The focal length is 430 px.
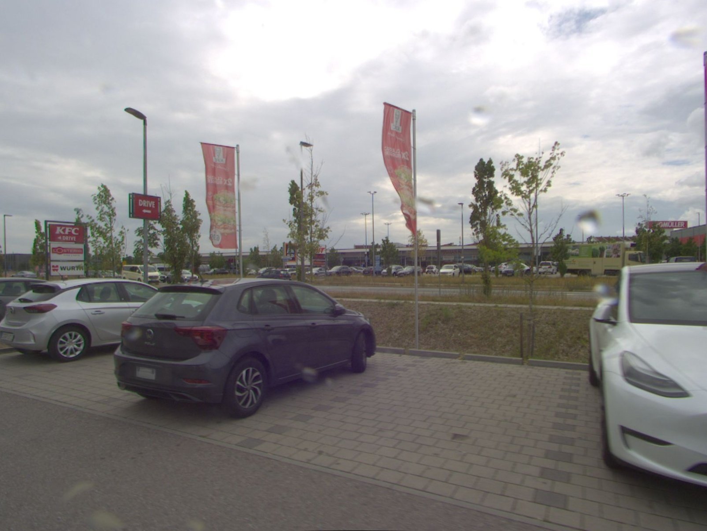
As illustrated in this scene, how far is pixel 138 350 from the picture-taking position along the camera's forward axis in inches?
182

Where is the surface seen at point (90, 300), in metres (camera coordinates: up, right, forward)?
(-0.63, -4.94, 8.15)

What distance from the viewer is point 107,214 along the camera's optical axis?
2166 centimetres

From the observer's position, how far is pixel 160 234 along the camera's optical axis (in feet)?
58.2

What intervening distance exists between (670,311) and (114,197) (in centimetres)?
2355

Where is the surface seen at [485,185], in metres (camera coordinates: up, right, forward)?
(3.54, 6.10, 20.15)

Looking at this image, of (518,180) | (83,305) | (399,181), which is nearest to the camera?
(83,305)

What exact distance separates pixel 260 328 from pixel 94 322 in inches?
196

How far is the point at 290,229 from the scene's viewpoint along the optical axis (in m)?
14.5

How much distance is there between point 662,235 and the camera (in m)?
39.2

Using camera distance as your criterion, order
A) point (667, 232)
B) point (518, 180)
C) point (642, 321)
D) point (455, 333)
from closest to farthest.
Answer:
1. point (642, 321)
2. point (518, 180)
3. point (455, 333)
4. point (667, 232)

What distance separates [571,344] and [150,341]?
11989 millimetres

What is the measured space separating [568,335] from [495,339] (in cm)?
211

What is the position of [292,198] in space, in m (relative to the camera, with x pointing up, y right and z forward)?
(3.84, -3.64, 25.96)

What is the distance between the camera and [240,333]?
4.60 meters

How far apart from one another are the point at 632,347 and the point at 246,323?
3.56m

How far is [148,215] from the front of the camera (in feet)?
41.0

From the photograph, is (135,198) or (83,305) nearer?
(83,305)

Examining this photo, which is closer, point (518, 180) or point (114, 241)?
point (518, 180)

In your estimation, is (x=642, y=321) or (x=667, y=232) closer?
(x=642, y=321)

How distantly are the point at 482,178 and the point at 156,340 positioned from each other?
18112mm

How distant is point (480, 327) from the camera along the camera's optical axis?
48.2 ft

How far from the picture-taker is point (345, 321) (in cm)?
634
